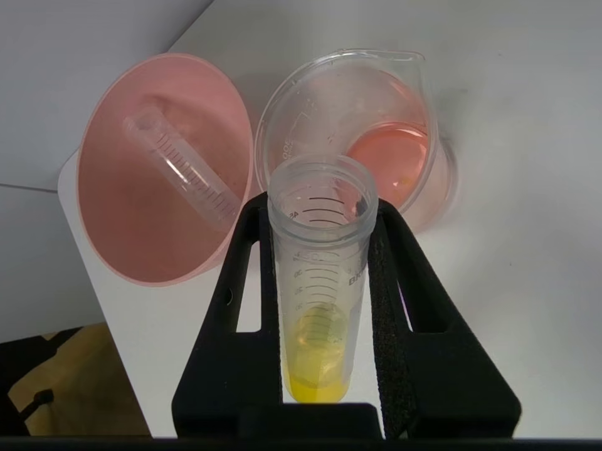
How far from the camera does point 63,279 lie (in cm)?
61.5

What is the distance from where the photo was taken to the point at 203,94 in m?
0.276

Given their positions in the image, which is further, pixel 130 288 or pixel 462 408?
pixel 130 288

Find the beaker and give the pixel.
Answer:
[362, 126]

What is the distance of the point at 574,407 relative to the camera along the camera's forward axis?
22.4 cm

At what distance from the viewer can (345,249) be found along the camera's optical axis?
112 mm

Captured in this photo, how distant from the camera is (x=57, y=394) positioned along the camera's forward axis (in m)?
1.582

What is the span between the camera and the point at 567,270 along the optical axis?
229 mm

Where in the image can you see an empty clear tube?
(180, 170)

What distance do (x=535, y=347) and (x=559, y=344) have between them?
0.012 metres

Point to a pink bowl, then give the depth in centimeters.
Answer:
[136,232], 30.1 centimeters

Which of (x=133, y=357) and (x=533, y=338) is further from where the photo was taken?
(x=133, y=357)

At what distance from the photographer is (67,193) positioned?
0.406 meters

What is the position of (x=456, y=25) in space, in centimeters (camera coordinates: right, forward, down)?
(9.8, 25.8, -12.7)

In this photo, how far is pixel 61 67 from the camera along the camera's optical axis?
1.019ft

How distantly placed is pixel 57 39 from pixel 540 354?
1.260ft

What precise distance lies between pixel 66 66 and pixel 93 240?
0.149 meters

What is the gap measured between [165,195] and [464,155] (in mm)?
224

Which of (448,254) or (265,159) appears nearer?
(265,159)

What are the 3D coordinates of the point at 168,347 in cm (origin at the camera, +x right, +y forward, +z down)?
(-11.5, 34.5, 10.6)
